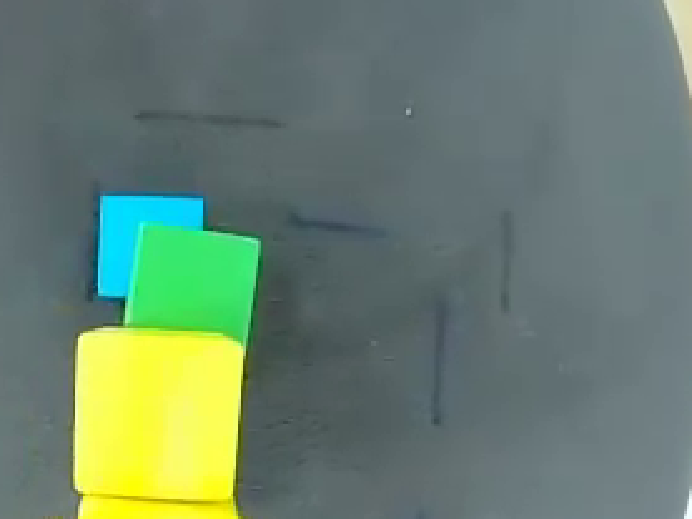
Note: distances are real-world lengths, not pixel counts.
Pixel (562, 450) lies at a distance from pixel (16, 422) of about 23.1cm.
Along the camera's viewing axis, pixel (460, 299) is 20.8cm out.
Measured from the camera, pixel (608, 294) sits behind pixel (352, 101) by 3.6cm.
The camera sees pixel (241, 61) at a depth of 19.0cm.
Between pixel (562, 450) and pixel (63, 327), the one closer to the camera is pixel (63, 327).
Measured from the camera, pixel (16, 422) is 14.9cm away.
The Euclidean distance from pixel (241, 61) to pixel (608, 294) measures 19.3cm.
